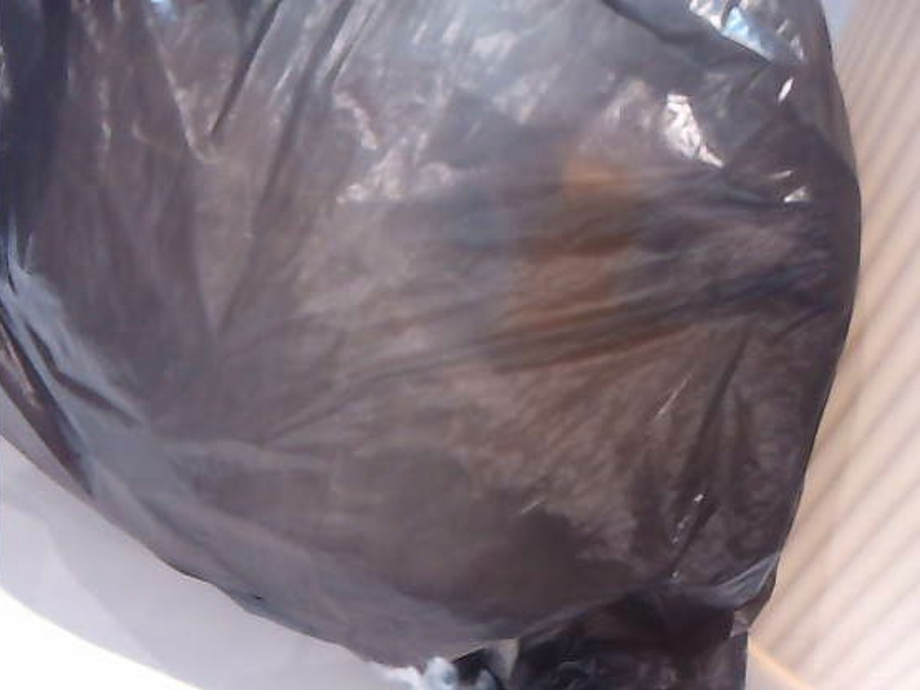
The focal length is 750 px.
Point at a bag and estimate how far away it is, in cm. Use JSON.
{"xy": [441, 315], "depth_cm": 16.7}
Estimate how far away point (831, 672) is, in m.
0.259
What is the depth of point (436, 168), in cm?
16.3
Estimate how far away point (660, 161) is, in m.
0.164
